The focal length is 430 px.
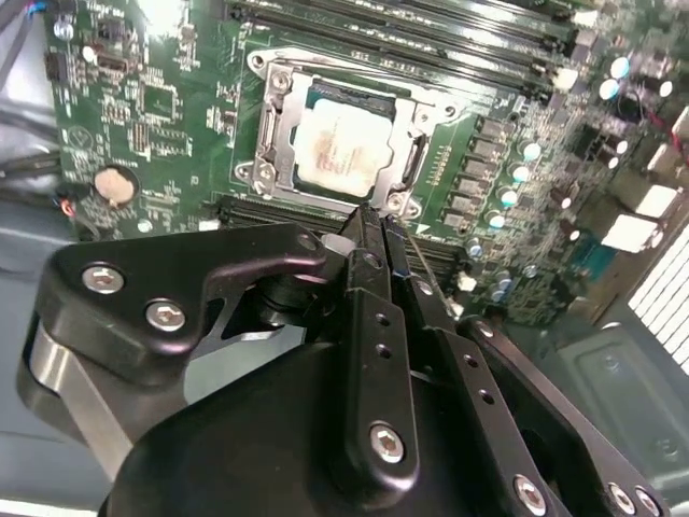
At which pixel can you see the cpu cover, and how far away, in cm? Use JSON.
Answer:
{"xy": [425, 108], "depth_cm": 20.2}

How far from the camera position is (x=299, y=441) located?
64 mm

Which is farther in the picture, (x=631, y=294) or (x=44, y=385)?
(x=631, y=294)

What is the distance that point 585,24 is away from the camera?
0.565 feet

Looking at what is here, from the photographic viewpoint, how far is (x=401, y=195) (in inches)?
8.92

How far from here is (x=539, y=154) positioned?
0.22 meters

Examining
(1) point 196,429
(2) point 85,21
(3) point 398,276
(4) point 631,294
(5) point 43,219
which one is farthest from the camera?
(5) point 43,219

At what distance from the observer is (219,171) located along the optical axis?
0.743 ft

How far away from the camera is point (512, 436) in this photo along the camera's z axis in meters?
0.07

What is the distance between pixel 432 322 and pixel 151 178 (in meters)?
0.18

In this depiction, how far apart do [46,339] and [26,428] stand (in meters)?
0.11

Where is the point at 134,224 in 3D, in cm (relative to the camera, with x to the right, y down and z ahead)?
(-12.0, -1.8, 24.5)

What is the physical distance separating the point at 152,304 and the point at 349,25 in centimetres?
16.3

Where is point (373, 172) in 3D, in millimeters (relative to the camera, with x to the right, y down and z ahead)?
(15, -42, 216)

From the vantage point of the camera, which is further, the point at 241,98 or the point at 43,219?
the point at 43,219

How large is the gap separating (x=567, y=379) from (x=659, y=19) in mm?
171

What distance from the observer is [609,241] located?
0.21 m

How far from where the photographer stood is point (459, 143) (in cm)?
21.6
